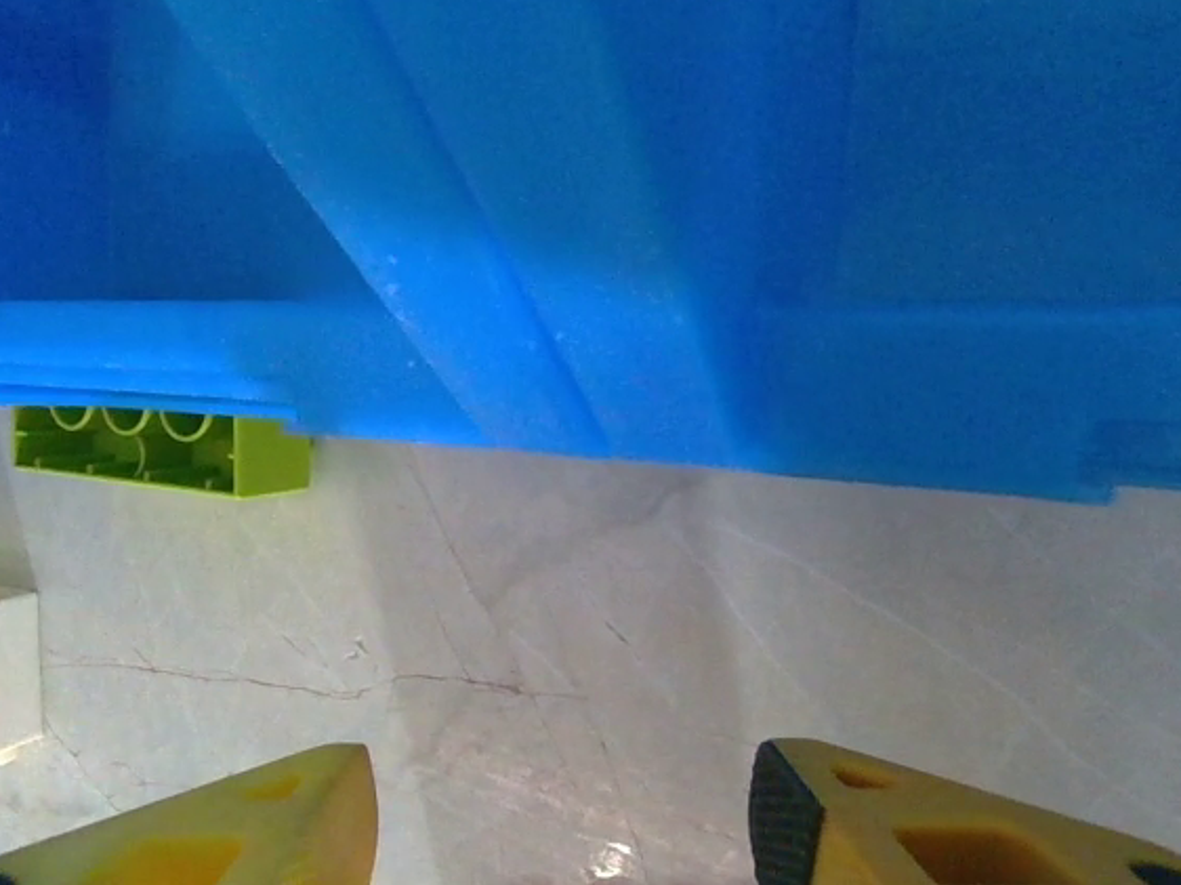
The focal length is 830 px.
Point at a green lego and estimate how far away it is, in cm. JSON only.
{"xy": [236, 457], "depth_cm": 14.9}
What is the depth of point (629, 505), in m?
0.140
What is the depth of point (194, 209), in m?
0.169
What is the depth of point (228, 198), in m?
0.165
